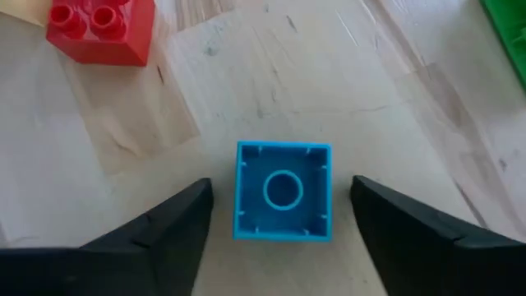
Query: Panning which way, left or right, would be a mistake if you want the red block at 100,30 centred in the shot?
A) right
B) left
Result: A
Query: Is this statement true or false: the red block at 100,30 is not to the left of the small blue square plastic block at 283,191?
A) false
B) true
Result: A
